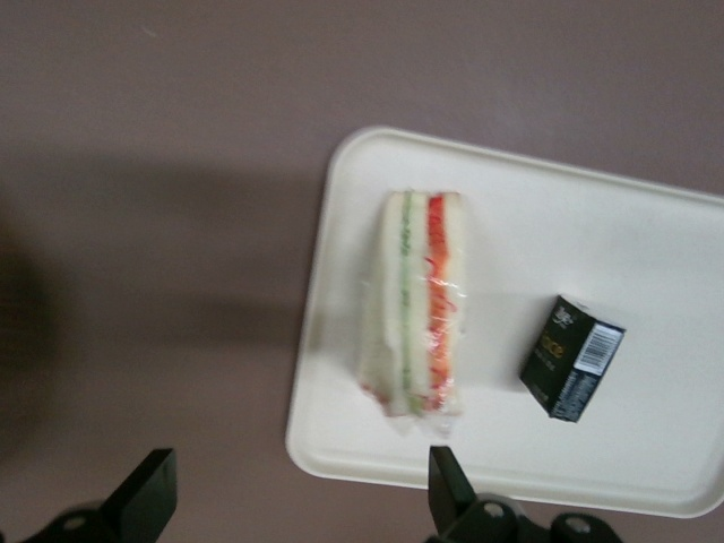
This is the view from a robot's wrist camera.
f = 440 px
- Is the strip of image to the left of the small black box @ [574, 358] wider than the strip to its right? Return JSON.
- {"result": "yes"}
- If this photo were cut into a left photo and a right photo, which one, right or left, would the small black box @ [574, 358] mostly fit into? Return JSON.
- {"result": "right"}
